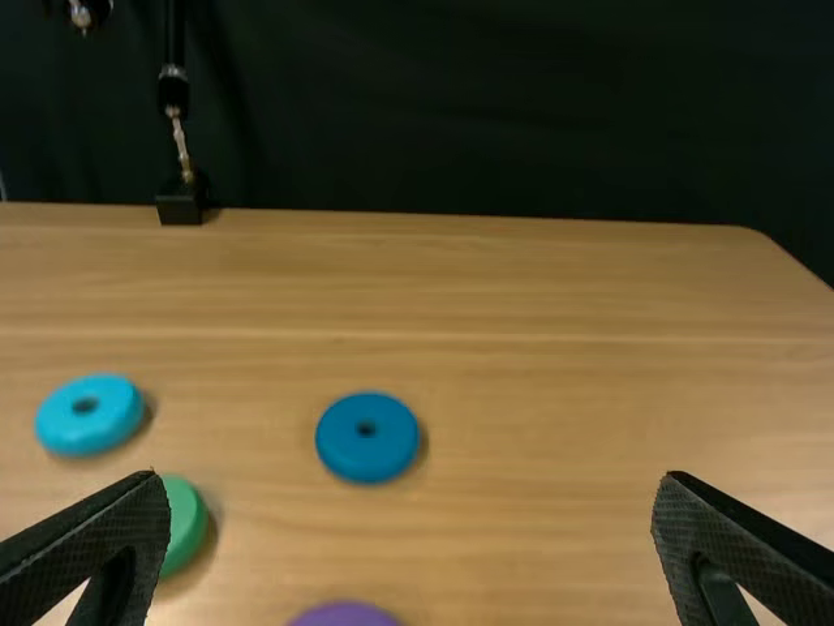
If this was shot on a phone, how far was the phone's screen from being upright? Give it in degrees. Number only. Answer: 37
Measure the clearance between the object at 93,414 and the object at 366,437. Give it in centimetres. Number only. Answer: 12.0
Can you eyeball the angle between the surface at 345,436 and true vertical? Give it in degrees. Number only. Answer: 89
